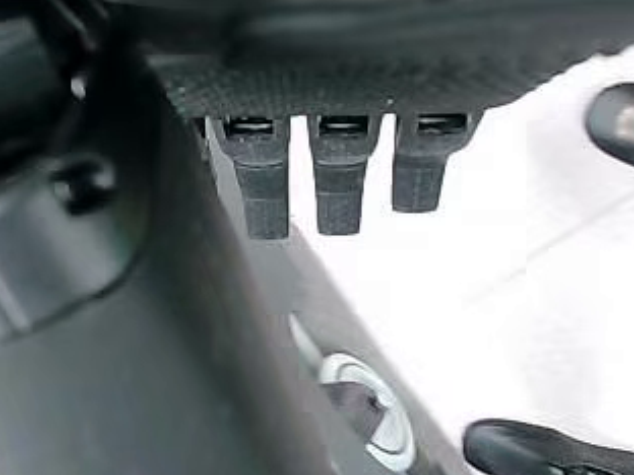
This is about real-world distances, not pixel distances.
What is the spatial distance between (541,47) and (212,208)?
41 millimetres

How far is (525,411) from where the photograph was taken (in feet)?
2.165

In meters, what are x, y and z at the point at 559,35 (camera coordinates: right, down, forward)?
(0.025, -0.021, 0.069)

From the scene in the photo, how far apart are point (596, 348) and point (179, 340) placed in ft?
2.154

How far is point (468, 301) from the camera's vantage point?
663 millimetres

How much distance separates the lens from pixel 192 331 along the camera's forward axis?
0.208ft

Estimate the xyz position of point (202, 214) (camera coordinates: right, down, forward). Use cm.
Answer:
(-1.3, -0.3, 6.7)

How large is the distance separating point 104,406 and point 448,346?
0.643 meters

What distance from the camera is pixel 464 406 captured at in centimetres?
67.4

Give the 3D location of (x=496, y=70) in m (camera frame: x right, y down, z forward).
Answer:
(0.022, -0.020, 0.079)

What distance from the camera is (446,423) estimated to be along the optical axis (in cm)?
68.1

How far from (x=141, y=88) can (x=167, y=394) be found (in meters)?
0.032

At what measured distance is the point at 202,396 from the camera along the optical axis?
0.065 metres

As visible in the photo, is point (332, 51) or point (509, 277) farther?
point (509, 277)

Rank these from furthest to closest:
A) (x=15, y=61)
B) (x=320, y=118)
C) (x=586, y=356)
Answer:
(x=586, y=356), (x=320, y=118), (x=15, y=61)

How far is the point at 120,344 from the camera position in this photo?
0.058 m

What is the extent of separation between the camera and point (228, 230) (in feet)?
0.238

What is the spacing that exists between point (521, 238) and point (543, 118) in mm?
118

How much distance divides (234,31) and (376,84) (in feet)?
0.081

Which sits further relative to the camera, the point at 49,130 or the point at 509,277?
the point at 509,277

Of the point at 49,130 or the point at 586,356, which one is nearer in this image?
the point at 49,130

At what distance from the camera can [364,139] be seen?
15.6 centimetres

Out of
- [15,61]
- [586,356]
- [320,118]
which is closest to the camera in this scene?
[15,61]
